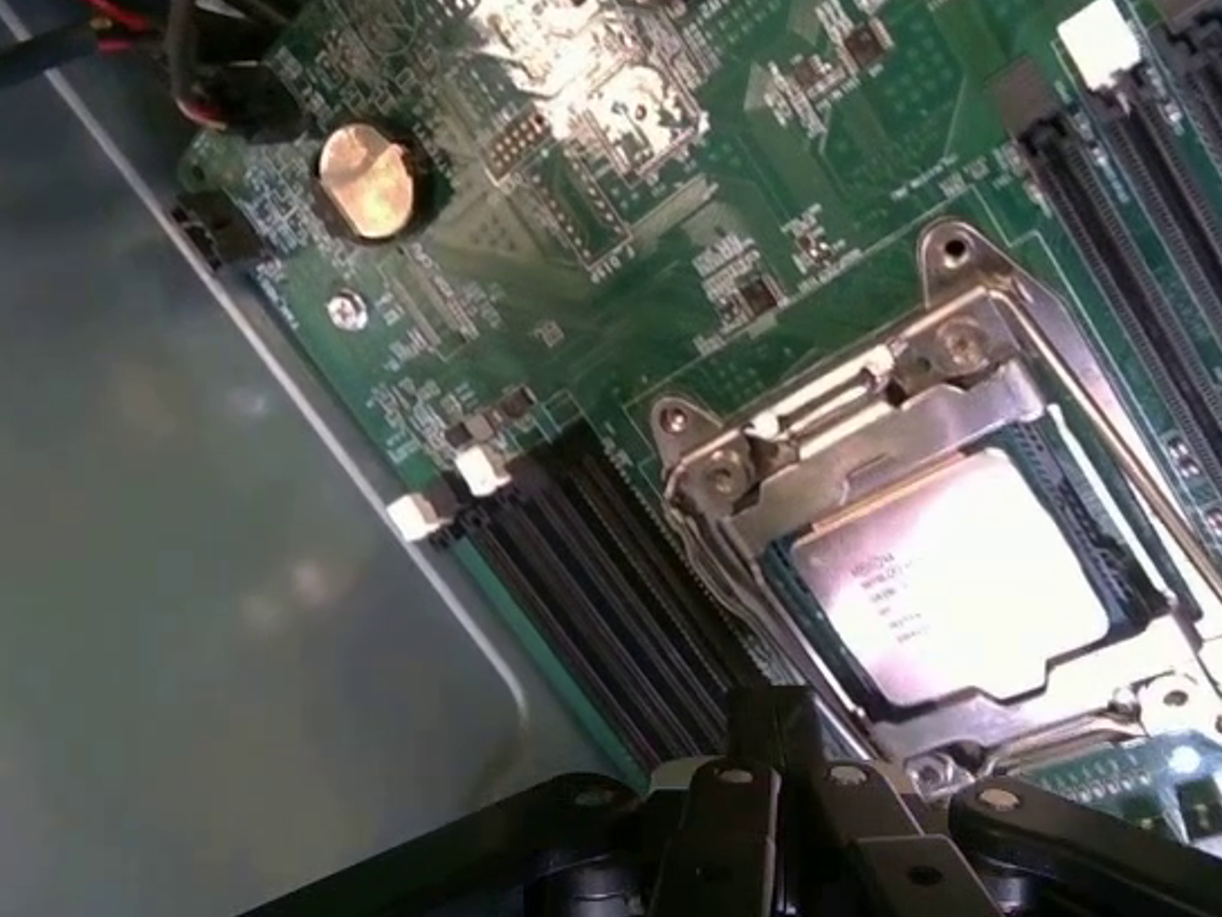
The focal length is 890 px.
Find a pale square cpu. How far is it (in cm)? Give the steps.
Position in the image: (949, 583)
Edge pixels: (849, 651), (1062, 535)
Size in the image = sqrt((1062 - 849)**2 + (651 - 535)**2) = 243 px
Real size ~ 4.2 cm
Depth = focal length * real size / size in the image = 890 * 4.2 / 243 = 15.4 cm
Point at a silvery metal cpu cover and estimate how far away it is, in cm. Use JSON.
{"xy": [753, 459], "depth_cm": 15.4}
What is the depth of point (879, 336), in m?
0.143
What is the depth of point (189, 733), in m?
0.134
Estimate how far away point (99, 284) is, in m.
0.155
